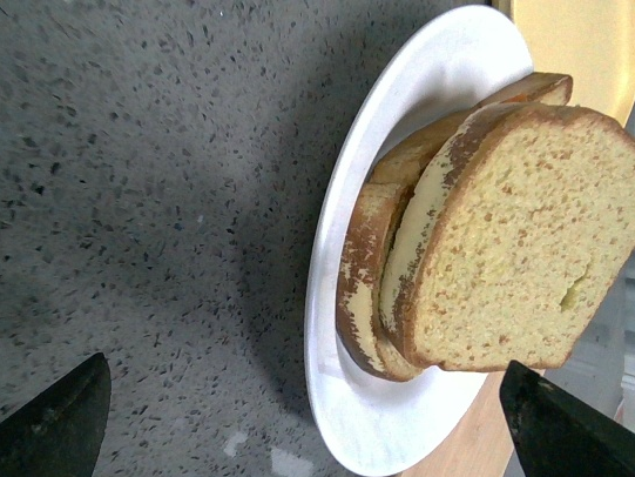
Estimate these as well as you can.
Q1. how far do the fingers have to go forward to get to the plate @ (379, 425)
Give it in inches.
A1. 2.7 in

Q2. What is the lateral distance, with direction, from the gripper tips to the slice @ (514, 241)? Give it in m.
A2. 0.081 m right

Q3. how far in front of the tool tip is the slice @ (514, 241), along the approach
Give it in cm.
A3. 7.5 cm

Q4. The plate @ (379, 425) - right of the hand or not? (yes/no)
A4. yes

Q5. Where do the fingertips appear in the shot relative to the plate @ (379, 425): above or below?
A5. above

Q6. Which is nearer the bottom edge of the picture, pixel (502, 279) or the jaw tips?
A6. the jaw tips

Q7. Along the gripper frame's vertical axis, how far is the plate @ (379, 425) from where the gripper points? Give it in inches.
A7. 3.5 in down

